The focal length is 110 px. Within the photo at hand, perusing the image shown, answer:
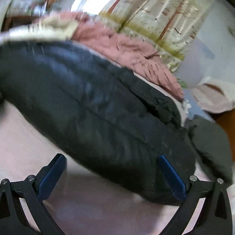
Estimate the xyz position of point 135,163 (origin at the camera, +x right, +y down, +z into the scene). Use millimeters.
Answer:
(20, 49, 111)

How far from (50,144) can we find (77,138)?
4.6 centimetres

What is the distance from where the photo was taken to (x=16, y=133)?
0.317ft

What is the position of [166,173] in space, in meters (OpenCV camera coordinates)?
(0.048, 0.053, 0.089)

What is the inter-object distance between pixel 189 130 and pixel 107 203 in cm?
30.5

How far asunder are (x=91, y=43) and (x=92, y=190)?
0.819m

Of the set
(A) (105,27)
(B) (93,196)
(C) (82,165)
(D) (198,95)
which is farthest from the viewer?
(A) (105,27)

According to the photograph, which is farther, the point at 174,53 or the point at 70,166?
the point at 174,53

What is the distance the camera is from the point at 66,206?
74mm

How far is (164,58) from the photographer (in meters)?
1.116

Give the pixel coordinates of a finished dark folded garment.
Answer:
(212, 145)

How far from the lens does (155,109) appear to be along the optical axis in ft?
0.718

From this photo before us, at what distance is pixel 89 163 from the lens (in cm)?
10.8

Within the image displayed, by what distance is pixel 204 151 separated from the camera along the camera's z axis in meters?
0.240

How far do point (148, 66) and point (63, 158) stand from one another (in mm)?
704

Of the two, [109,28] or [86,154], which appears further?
[109,28]

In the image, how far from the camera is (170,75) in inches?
25.05

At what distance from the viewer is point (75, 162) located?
0.115 m
